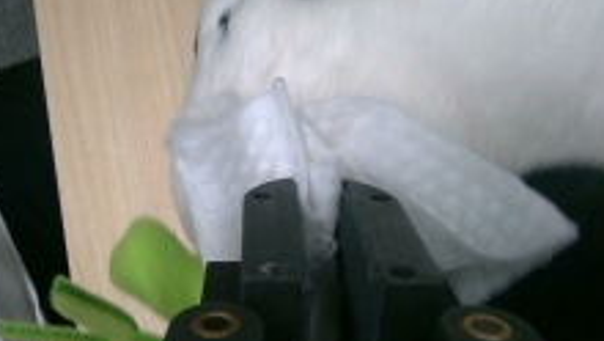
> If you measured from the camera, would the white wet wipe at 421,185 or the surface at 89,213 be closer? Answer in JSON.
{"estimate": "white wet wipe at 421,185"}
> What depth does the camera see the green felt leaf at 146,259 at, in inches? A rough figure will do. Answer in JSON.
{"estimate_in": 5}
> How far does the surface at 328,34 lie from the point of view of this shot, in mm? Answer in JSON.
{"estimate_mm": 127}
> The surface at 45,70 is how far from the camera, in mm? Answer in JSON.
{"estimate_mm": 250}
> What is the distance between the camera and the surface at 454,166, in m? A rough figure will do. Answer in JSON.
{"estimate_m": 0.10}
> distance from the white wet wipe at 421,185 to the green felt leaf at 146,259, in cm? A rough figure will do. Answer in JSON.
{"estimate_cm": 5}
